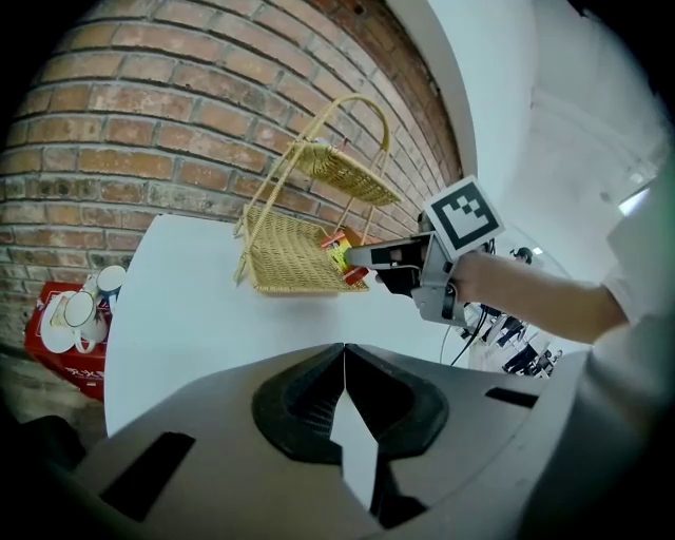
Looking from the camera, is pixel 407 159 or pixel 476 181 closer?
pixel 476 181

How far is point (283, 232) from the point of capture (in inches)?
14.82

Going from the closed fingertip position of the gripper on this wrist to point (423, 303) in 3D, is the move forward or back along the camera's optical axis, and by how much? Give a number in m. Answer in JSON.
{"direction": "forward", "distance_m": 0.070}

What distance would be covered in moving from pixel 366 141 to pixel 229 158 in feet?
1.190

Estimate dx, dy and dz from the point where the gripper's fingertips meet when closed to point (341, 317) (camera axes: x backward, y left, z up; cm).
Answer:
(-17.6, 0.8, -3.9)

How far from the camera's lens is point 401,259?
0.184 metres

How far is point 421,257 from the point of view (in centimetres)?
17.3

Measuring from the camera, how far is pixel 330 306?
0.298m

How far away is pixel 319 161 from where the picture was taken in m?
0.159

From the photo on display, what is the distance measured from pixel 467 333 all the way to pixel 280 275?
48.83 inches

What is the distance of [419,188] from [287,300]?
2.501ft

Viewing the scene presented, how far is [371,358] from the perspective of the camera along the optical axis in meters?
0.083

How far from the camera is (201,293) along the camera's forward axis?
6.82 inches

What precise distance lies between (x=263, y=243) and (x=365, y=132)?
1.336 feet

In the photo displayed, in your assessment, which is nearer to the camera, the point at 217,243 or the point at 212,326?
the point at 212,326

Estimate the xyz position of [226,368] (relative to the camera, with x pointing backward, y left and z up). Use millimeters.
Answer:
(-128, 119, -105)

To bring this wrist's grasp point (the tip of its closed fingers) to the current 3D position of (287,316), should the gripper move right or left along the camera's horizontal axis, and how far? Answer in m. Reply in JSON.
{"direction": "left", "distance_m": 0.089}

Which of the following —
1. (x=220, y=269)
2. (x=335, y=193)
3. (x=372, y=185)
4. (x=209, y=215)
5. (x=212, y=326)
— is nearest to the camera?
(x=212, y=326)

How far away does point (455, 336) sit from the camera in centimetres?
46.6

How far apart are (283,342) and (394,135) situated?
0.628 metres

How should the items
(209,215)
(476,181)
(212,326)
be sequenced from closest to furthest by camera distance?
(476,181), (212,326), (209,215)

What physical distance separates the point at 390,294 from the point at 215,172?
0.548 metres

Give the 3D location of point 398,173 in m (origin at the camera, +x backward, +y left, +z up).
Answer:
(-0.539, -0.219, 0.363)

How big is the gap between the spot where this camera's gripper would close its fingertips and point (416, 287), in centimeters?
12.2

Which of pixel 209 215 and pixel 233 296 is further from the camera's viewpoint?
pixel 209 215

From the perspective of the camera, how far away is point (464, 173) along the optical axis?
739mm

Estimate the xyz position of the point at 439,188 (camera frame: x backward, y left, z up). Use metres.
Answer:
(-0.774, -0.563, 0.458)
